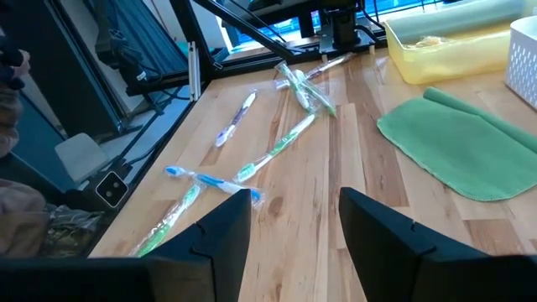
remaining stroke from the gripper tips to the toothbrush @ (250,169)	11 in
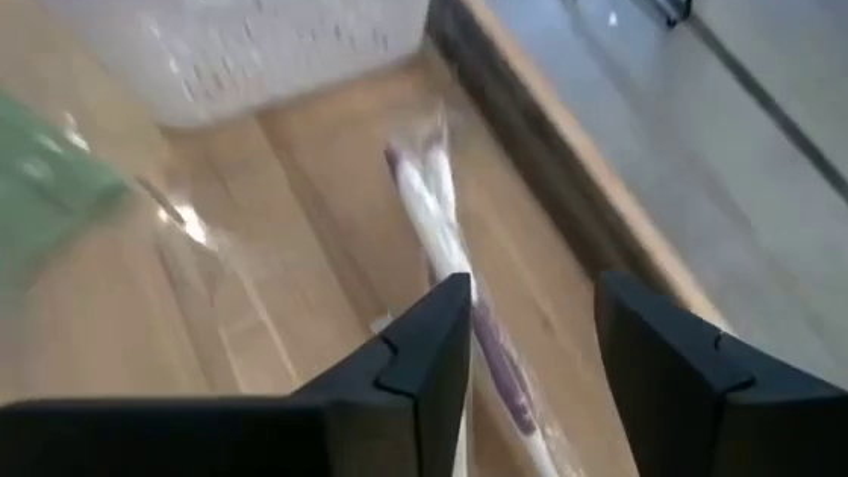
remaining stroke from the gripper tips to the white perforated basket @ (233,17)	3 in
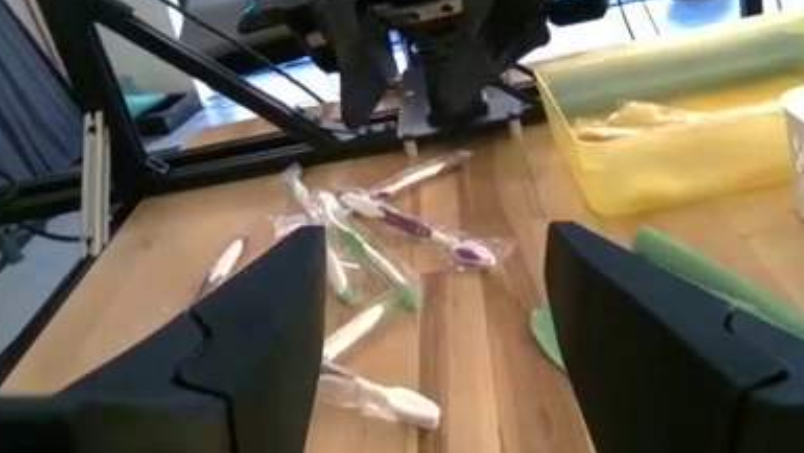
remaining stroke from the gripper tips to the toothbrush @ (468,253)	13 in
